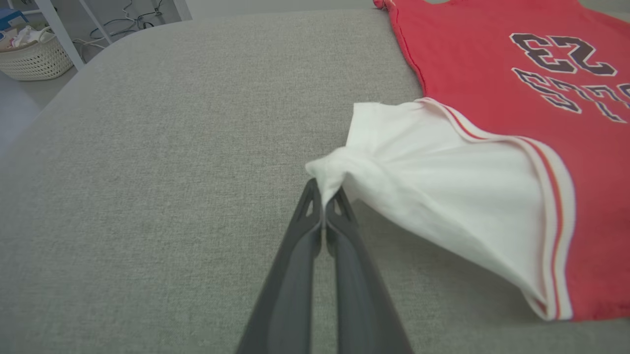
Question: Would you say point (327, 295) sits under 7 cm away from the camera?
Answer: Nope

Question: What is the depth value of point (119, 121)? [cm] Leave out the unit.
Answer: 21.2

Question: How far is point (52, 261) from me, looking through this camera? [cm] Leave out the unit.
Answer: 14.2

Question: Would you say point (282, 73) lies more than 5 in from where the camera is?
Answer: Yep

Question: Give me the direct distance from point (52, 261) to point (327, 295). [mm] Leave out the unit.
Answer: 173

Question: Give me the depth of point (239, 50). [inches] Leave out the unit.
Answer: 10.5

